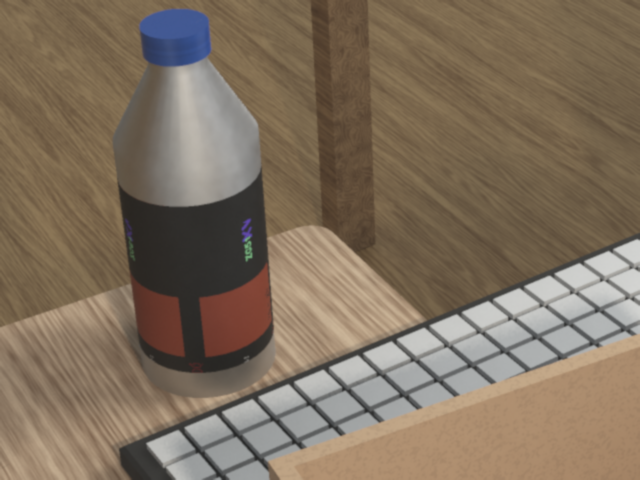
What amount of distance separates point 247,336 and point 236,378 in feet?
0.07

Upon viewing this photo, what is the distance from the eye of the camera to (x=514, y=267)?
7.350 feet

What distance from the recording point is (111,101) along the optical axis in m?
2.71

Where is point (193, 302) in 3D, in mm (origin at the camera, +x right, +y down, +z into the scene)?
(-58, 28, 732)

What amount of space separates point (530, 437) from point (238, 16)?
2442 mm

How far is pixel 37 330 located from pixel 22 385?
0.04 m

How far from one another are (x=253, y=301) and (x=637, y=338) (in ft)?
0.71

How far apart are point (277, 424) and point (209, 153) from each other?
4.96 inches

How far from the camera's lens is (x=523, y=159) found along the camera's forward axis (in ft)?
8.16

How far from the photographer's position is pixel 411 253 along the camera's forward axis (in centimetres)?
228.2

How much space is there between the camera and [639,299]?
78.4cm

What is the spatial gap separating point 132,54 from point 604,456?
2327 mm

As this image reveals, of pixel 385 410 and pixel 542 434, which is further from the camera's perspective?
pixel 385 410

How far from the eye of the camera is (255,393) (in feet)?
2.43

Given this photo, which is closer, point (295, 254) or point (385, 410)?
point (385, 410)

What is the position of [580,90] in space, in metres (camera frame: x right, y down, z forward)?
(0.431, -0.247, 2.665)

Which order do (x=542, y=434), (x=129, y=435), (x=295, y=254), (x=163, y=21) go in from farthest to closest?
(x=295, y=254) > (x=129, y=435) > (x=163, y=21) > (x=542, y=434)

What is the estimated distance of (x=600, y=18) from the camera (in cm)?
288.8

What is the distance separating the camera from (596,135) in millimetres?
2538

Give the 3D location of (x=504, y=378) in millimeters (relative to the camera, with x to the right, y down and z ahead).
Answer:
(84, 63, 737)

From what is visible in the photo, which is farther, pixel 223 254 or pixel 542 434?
pixel 223 254

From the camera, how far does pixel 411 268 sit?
7.382 feet

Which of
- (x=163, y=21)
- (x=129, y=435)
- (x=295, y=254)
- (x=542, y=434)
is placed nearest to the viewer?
(x=542, y=434)
